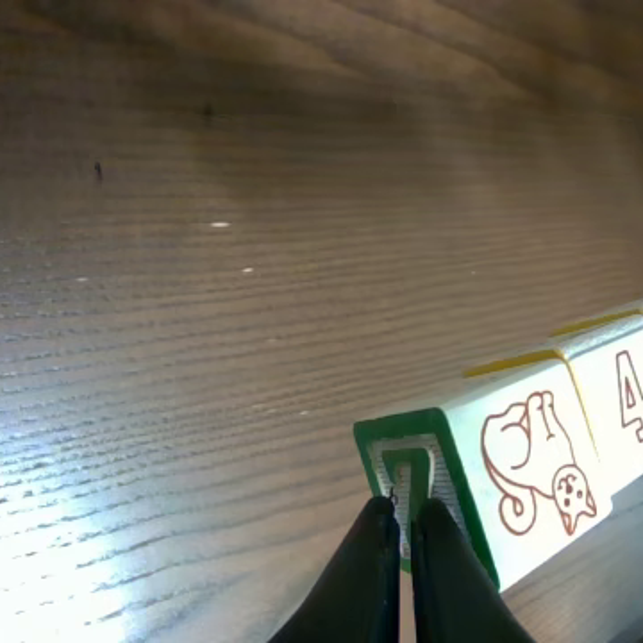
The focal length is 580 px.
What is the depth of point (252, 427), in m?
0.21
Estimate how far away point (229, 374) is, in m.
0.20
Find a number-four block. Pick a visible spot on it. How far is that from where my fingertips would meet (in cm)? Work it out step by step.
Where the fingertips would meet: at (402, 527), depth ≈ 9.5 cm
Number-four block: at (565, 418), depth ≈ 10.2 cm
Ahead = object depth - fingertip depth = 10.2 - 9.5 = 0.7 cm
Right of the fingertips ≈ 2.9 cm
Down from the fingertips ≈ -1.7 cm
Distance = sqrt(ahead^2 + right^2 + down^2) = sqrt(0.7^2 + 2.9^2 + (-1.7)^2) = 3.4 cm
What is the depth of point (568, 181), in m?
0.29
